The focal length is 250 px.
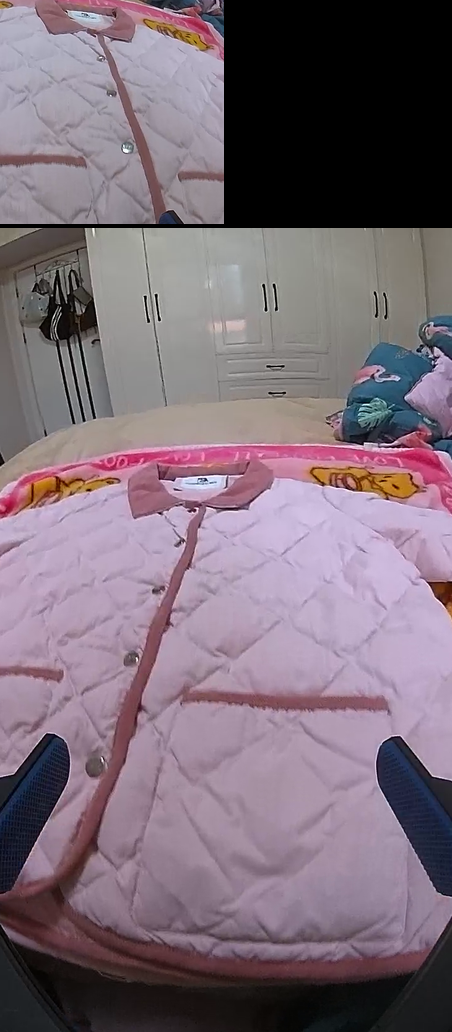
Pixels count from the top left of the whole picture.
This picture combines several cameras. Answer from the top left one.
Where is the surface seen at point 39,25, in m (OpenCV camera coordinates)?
(-0.139, -0.180, 0.462)

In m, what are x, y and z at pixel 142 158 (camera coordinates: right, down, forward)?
(0.034, 0.049, 0.262)

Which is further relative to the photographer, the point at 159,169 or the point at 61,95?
the point at 61,95

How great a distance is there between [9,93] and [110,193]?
17.5 centimetres

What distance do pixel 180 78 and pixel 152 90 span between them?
3.52 inches

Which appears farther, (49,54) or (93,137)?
(49,54)

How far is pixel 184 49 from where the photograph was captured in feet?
1.766

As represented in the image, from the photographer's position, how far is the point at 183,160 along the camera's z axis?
27.7 centimetres

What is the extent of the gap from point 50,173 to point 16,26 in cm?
34.7

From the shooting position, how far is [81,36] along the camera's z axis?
1.534 ft

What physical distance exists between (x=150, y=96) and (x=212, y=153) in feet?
0.399

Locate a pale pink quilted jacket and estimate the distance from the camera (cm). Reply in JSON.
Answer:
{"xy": [41, 141], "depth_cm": 23.5}

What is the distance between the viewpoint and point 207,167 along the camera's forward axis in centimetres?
27.8

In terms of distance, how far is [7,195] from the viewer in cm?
17.5

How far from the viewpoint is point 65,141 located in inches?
9.67

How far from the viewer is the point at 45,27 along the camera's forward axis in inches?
18.20

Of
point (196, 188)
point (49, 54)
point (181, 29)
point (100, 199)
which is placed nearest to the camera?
point (100, 199)

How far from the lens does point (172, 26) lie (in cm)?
76.3
